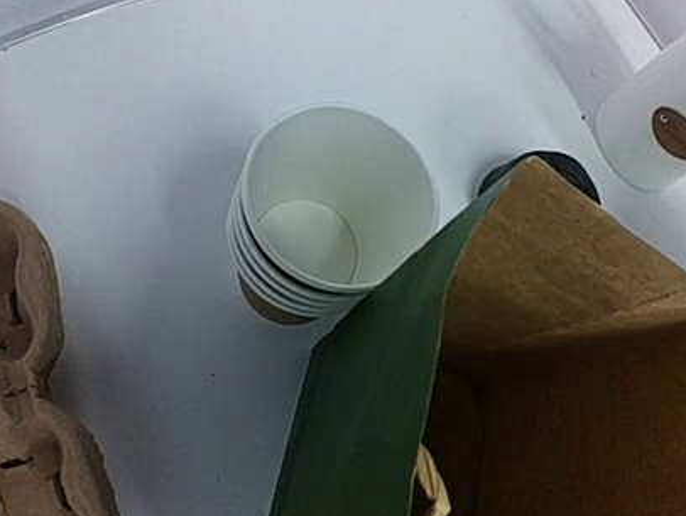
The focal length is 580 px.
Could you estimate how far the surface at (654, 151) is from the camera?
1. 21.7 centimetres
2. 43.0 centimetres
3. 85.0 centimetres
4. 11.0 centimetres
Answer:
2
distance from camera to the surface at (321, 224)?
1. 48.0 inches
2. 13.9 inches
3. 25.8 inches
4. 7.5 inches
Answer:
2
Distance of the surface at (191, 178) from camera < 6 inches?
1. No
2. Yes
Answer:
1
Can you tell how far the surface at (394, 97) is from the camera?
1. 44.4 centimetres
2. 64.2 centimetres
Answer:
1
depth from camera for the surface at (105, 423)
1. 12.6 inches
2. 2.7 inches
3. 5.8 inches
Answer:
1
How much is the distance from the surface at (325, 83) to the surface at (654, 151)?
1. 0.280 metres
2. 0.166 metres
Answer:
1
